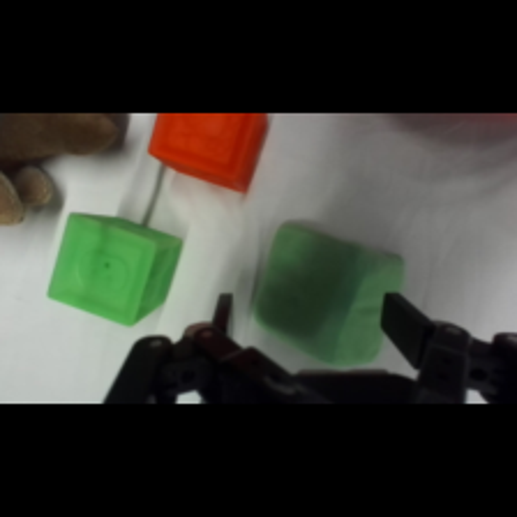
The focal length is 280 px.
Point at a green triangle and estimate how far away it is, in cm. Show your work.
Position in the image: (328, 294)
Edge pixels: (306, 351), (345, 240)
Size in pixels = √((345 − 306)² + (351 − 240)²) = 118 px
Real size ≈ 7.6 cm
Distance from the camera = focal length × real size / size in pixels = 280 × 7.6 / 118 = 18.0 cm
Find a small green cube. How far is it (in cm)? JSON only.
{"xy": [114, 266], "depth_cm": 17.2}
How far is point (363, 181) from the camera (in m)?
0.208
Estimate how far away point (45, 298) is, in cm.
22.9
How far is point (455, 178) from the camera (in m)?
0.205
